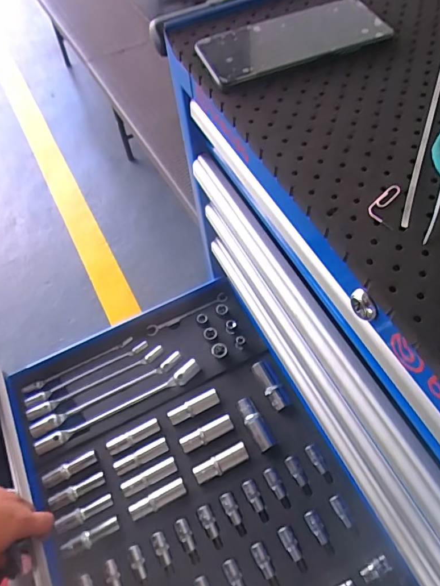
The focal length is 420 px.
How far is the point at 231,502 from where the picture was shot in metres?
0.548

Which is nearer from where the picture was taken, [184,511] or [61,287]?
[184,511]

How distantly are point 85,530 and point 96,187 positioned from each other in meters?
1.482

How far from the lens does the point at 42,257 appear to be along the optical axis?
1.617 metres

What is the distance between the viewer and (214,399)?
626mm

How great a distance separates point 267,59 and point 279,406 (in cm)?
44.3

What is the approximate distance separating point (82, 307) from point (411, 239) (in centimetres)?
137.2

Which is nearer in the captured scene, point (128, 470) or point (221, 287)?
point (128, 470)

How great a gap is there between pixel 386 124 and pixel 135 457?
1.694 ft

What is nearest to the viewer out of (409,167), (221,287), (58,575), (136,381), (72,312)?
(409,167)

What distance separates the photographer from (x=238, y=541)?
0.526 metres

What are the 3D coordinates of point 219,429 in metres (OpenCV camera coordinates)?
(-0.001, 0.197, 0.601)

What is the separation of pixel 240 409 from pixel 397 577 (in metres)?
0.272

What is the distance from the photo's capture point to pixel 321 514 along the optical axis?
0.535m

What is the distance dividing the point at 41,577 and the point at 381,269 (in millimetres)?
551

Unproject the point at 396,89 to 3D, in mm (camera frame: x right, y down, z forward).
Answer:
(140, -162, 333)

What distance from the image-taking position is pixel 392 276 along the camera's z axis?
24.8cm

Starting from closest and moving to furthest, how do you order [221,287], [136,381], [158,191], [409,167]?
[409,167] < [136,381] < [221,287] < [158,191]

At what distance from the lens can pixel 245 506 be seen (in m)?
0.546

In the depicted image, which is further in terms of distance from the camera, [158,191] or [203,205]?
[158,191]

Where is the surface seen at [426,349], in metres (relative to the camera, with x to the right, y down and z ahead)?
(0.112, 0.031, 0.226)

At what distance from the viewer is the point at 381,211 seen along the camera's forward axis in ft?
0.897

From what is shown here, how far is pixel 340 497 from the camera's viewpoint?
539 mm
